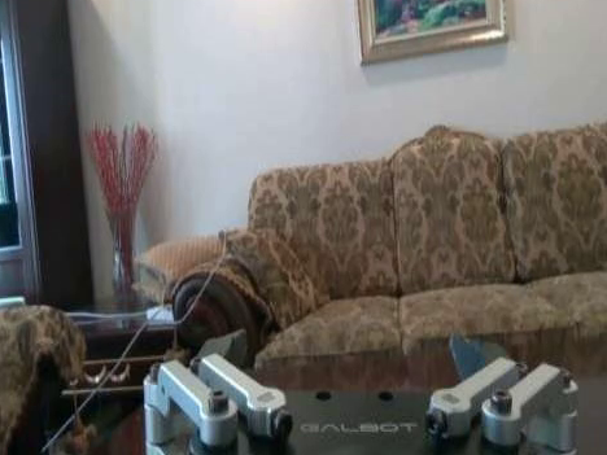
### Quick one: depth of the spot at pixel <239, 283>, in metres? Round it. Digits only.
1.60

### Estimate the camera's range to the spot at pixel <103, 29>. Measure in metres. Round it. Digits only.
2.63

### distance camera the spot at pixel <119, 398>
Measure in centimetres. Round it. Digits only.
174

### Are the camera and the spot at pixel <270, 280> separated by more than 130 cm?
yes

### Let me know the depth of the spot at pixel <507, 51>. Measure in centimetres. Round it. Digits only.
217

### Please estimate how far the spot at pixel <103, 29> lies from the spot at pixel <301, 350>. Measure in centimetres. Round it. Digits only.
210

